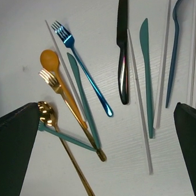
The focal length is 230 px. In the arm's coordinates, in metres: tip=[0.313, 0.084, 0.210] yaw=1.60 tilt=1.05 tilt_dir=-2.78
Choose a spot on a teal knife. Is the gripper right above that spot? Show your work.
Teal knife: at (147, 72)
Spot straight below the gripper: (178, 104)
Gap right in the image ≈ -0.047 m
Gap up in the image ≈ 0.049 m
Image right, in the arm's axes = (cos(yaw), sin(yaw)) = (cos(1.60), sin(1.60)) = (-0.029, 1.000)
Image up, in the arm's axes = (-sin(yaw), cos(yaw)) = (-1.000, -0.029)
Move = gap right * image right + gap up * image up = -0.047 * (-0.029, 1.000) + 0.049 * (-1.000, -0.029) = (-0.048, -0.048) m
Goal = tip + move = (0.313, 0.084) + (-0.048, -0.048) = (0.265, 0.036) m
Distance to move = sqrt((-0.048)^2 + (-0.048)^2) = 0.068 m
Lined up (within 0.02 m)? 0.068 >= 0.02, so no
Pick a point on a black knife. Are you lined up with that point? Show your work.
Black knife: at (122, 43)
Spot straight below the gripper: (178, 104)
Gap right in the image ≈ -0.089 m
Gap up in the image ≈ 0.101 m
Image right, in the arm's axes = (cos(yaw), sin(yaw)) = (cos(1.60), sin(1.60)) = (-0.029, 1.000)
Image up, in the arm's axes = (-sin(yaw), cos(yaw)) = (-1.000, -0.029)
Move = gap right * image right + gap up * image up = -0.089 * (-0.029, 1.000) + 0.101 * (-1.000, -0.029) = (-0.098, -0.092) m
Goal = tip + move = (0.313, 0.084) + (-0.098, -0.092) = (0.215, -0.008) m
Distance to move = sqrt((-0.098)^2 + (-0.092)^2) = 0.134 m
Lined up (within 0.02 m)? 0.134 >= 0.02, so no
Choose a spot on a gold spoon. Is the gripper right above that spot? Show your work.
Gold spoon: at (76, 166)
Spot straight below the gripper: (178, 104)
Gap right in the image ≈ -0.183 m
Gap up in the image ≈ -0.113 m
Image right, in the arm's axes = (cos(yaw), sin(yaw)) = (cos(1.60), sin(1.60)) = (-0.029, 1.000)
Image up, in the arm's axes = (-sin(yaw), cos(yaw)) = (-1.000, -0.029)
Move = gap right * image right + gap up * image up = -0.183 * (-0.029, 1.000) + (-0.113) * (-1.000, -0.029) = (0.118, -0.180) m
Goal = tip + move = (0.313, 0.084) + (0.118, -0.180) = (0.431, -0.096) m
Distance to move = sqrt(0.118^2 + (-0.180)^2) = 0.215 m
Lined up (within 0.02 m)? 0.215 >= 0.02, so no
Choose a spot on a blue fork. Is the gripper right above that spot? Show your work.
Blue fork: at (84, 69)
Spot straight below the gripper: (178, 104)
Gap right in the image ≈ -0.165 m
Gap up in the image ≈ 0.063 m
Image right, in the arm's axes = (cos(yaw), sin(yaw)) = (cos(1.60), sin(1.60)) = (-0.029, 1.000)
Image up, in the arm's axes = (-sin(yaw), cos(yaw)) = (-1.000, -0.029)
Move = gap right * image right + gap up * image up = -0.165 * (-0.029, 1.000) + 0.063 * (-1.000, -0.029) = (-0.058, -0.167) m
Goal = tip + move = (0.313, 0.084) + (-0.058, -0.167) = (0.255, -0.083) m
Distance to move = sqrt((-0.058)^2 + (-0.167)^2) = 0.177 m
Lined up (within 0.02 m)? 0.177 >= 0.02, so no
